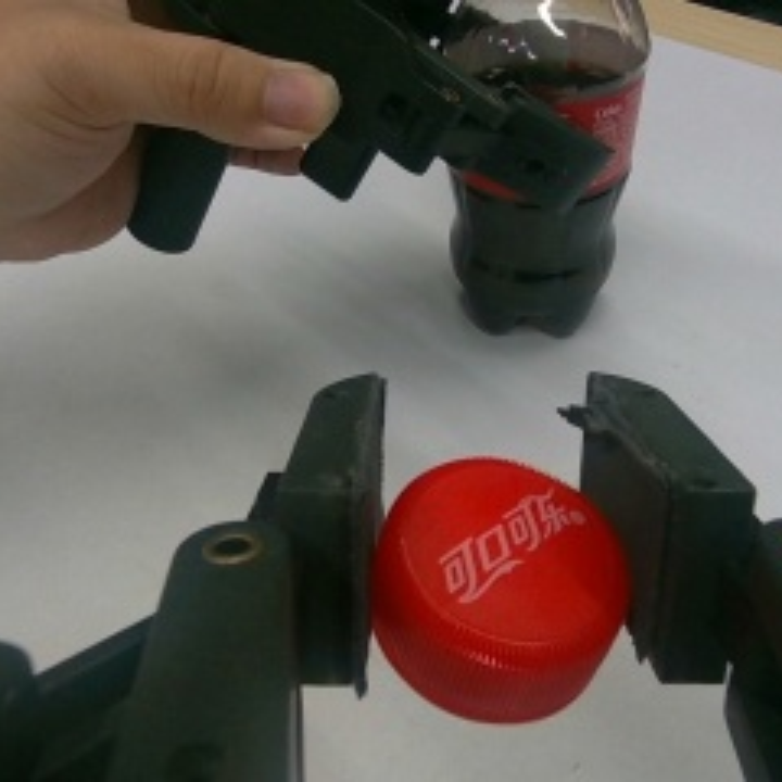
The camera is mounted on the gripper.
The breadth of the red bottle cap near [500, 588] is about 1.1 inches.
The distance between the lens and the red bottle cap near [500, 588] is 3.1 inches.
